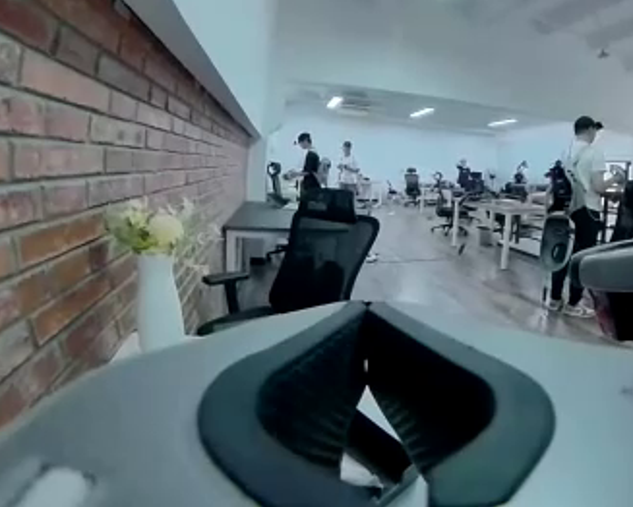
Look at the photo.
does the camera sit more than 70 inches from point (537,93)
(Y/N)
Y
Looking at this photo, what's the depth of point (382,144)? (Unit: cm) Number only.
424.2
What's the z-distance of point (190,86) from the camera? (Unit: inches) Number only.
35.3
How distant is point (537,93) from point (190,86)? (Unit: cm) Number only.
439.9
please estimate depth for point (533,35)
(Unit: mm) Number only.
2580
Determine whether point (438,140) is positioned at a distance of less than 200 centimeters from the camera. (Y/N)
N
